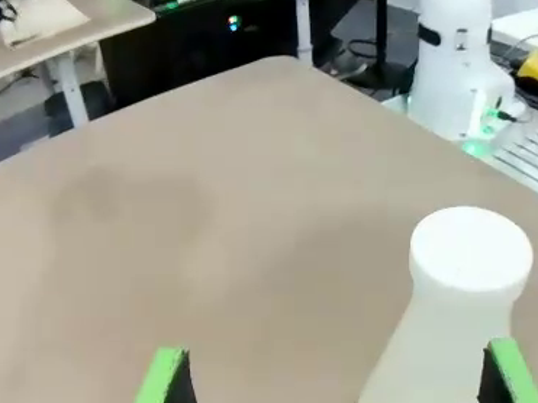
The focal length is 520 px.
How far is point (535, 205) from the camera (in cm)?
50.0
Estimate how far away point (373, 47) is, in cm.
293.4
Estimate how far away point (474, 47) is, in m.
0.748
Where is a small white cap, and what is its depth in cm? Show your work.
Position in the image: (467, 248)
Endpoints: (411, 238), (531, 262)
Size in pixels = √((531 − 411)² + (262 − 238)²) = 122 px
Actual size ≈ 5.1 cm
Depth = focal length × actual size ÷ size in pixels = 520 × 5.1 ÷ 122 = 21.7 cm
